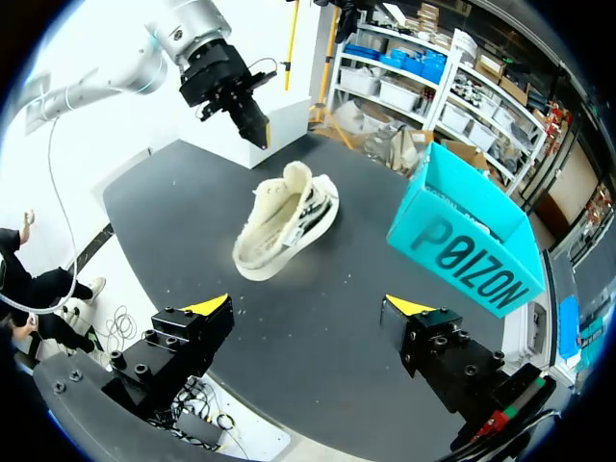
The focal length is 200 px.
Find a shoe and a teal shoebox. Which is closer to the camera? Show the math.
Shoe: at (285, 228), depth ≈ 30.7 cm
Teal shoebox: at (456, 225), depth ≈ 27.8 cm
Comparison: 27.8 < 30.7
Answer: teal shoebox
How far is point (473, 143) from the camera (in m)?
1.394
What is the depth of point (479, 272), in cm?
28.8
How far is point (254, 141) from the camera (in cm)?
28.1
